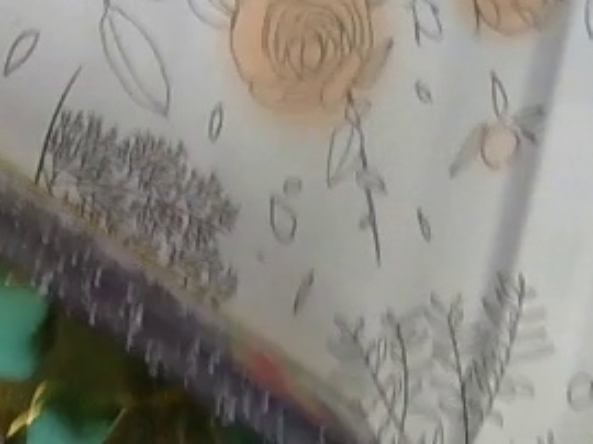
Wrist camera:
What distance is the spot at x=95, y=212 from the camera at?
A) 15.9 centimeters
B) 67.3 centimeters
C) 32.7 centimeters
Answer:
A)
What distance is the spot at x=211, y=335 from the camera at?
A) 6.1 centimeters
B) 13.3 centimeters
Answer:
B)
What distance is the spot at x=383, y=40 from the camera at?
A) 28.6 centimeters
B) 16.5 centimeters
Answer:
B)
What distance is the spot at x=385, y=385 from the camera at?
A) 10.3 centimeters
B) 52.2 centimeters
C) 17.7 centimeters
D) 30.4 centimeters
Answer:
C)
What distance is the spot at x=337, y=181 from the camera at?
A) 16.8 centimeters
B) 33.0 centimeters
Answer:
A)
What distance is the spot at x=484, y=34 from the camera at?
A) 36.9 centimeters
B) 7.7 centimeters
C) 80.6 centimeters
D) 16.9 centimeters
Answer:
D)
